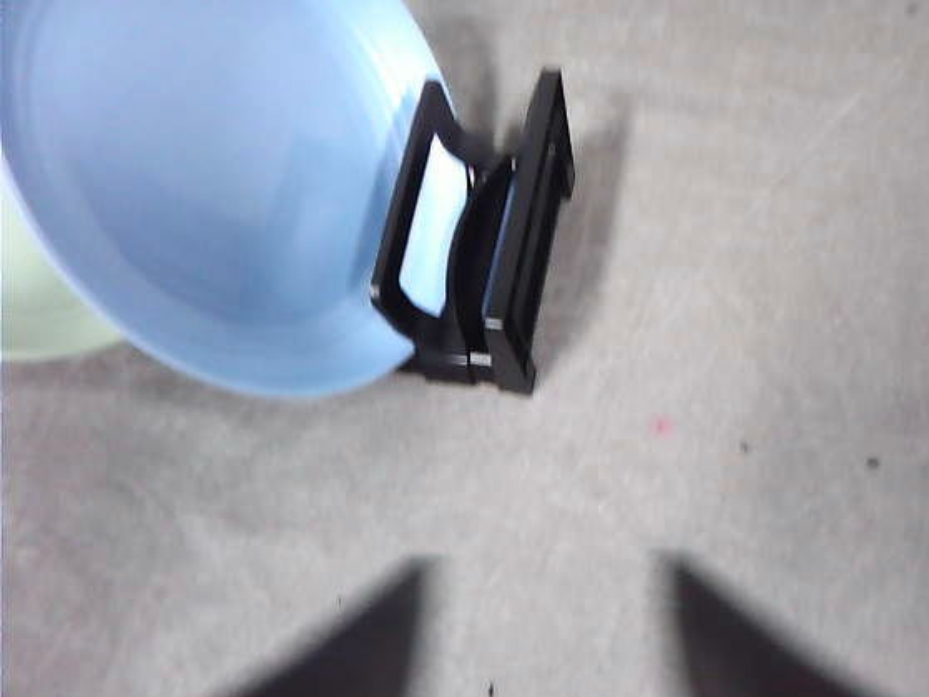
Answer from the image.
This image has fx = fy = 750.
<question>Which way is the blue plate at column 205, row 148 from the gripper, left or right?
[A] left
[B] right</question>
<answer>[A] left</answer>
<question>Along the tool's pointing axis, how far past the tip is the blue plate?
[A] 10.2 centimeters
[B] 29.5 centimeters
[C] 14.6 centimeters
[D] 20.7 centimeters</question>
<answer>[D] 20.7 centimeters</answer>
<question>wrist view, how much up or down to line the jaws with the blue plate?
[A] down by 5.6 centimeters
[B] up by 5.6 centimeters</question>
<answer>[B] up by 5.6 centimeters</answer>
